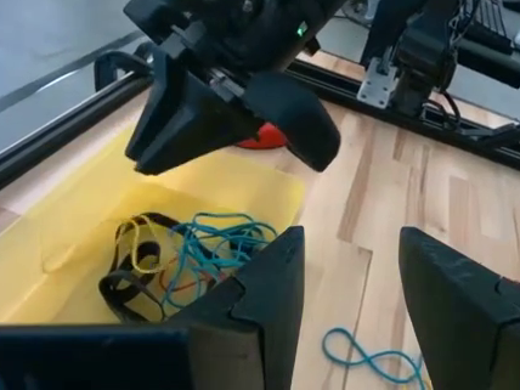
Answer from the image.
You point straight at the shallow translucent yellow plastic bin located at (27, 282) after moving two hundred thirty-eight millimetres to the left and one hundred twenty-eight millimetres down.
The shallow translucent yellow plastic bin located at (27, 282) appears at a camera distance of three hundred five millimetres.
